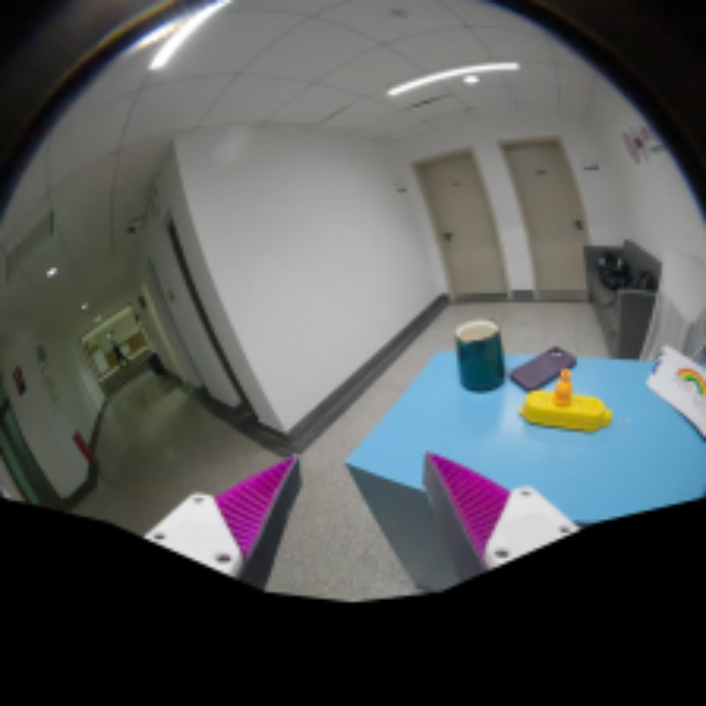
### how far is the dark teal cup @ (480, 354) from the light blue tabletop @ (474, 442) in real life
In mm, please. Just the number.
162

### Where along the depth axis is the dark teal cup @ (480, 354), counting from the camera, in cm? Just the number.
46.8

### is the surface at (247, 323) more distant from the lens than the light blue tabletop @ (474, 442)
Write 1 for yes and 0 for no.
1

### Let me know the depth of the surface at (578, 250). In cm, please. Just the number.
231.4

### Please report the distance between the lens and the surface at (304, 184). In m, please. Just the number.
2.005

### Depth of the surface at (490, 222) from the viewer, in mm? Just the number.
2929

